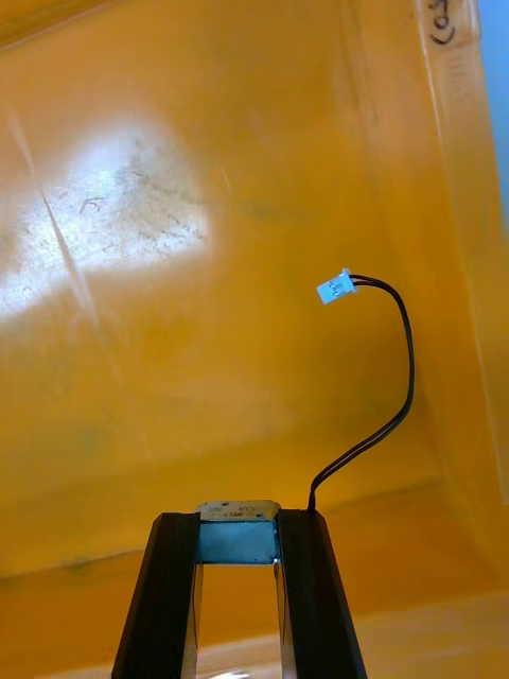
Prompt: How much does the white plug measure along its longest side? Use m. A rough figure will do. Digits only.
Response: 0.02

Prompt: Measure the straight-line distance from the white plug at pixel column 337, row 286 to the small grey block at pixel column 239, row 541. Use m. A rough figure will do. Digits only.
Response: 0.13

Prompt: How far is the small grey block from where the picture was taken? Use m. A rough figure will do. Digits only.
Response: 0.10

Prompt: Guess how far the white plug is from the lens. Use m. A rough figure will do. Digits only.
Response: 0.20

